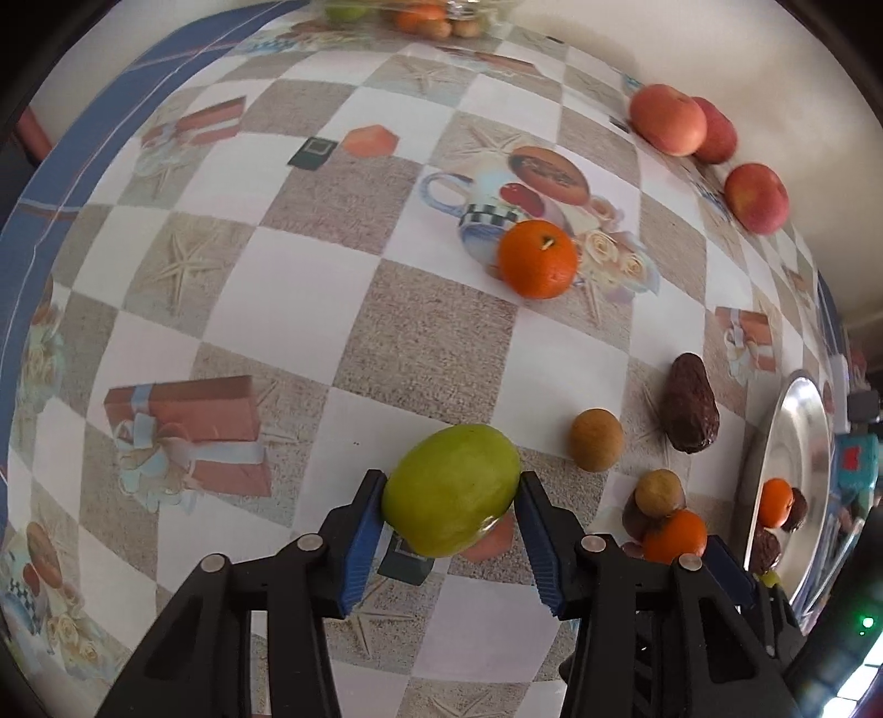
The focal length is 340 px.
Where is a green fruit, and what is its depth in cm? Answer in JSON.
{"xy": [455, 482], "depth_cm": 9.9}
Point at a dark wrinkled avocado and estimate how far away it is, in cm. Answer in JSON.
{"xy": [688, 412], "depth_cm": 13.2}
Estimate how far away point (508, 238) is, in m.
0.132
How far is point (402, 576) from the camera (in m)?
0.124
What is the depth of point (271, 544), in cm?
11.6
